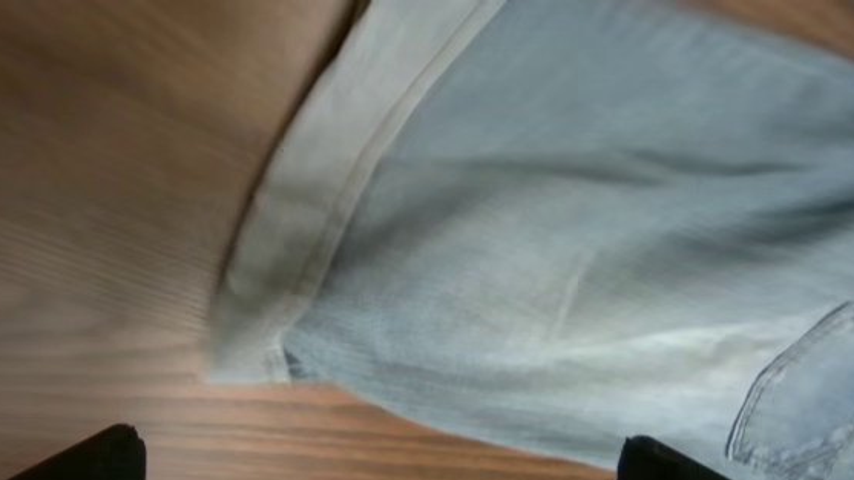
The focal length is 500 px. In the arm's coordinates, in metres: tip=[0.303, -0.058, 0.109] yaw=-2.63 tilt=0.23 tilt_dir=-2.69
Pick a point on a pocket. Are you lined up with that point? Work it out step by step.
Pocket: pixel (805, 413)
Spot straight below the gripper: (313, 229)
Error right in the image ≈ 0.320 m
Error up in the image ≈ -0.155 m
Image right, in the arm's axes = (cos(yaw), sin(yaw)) = (cos(-2.63), sin(-2.63)) = (-0.872, -0.490)
Image up, in the arm's axes = (-sin(yaw), cos(yaw)) = (0.490, -0.872)
Move = error right * image right + error up * image up = 0.320 * (-0.872, -0.490) + (-0.155) * (0.490, -0.872) = (-0.355, -0.022) m
Target = tip + move = (0.303, -0.058) + (-0.355, -0.022) = (-0.052, -0.080) m
Length of the move = sqrt((-0.355)^2 + (-0.022)^2) = 0.356 m
Lined up (within 0.02 m)? 0.356 >= 0.02, so no
